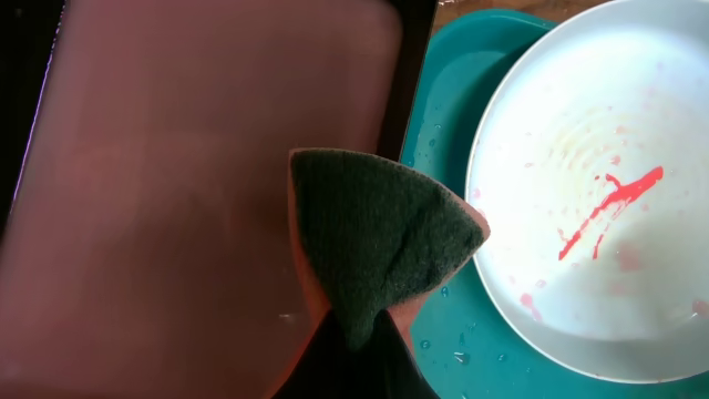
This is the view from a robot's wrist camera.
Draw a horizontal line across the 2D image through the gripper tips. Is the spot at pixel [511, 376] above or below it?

Below.

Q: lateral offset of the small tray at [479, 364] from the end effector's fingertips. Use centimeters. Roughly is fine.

7 cm right.

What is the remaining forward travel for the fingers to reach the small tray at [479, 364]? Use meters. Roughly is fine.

0.06 m.

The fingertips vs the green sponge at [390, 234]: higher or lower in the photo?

Lower.

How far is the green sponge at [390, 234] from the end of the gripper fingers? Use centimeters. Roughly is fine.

3 cm.

